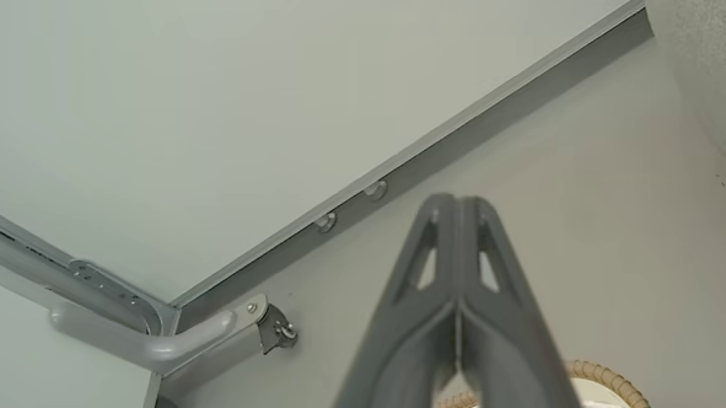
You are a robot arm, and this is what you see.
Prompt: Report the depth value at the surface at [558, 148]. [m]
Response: Close to 0.782 m.

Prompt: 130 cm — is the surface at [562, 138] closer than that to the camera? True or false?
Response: True.

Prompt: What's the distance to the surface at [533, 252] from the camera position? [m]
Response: Somewhere near 0.707 m.

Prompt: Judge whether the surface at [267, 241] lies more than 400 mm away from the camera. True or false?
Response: True.

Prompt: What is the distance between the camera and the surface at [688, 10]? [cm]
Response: 34.1 cm.

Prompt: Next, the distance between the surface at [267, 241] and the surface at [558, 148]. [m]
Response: Somewhere around 0.484 m.

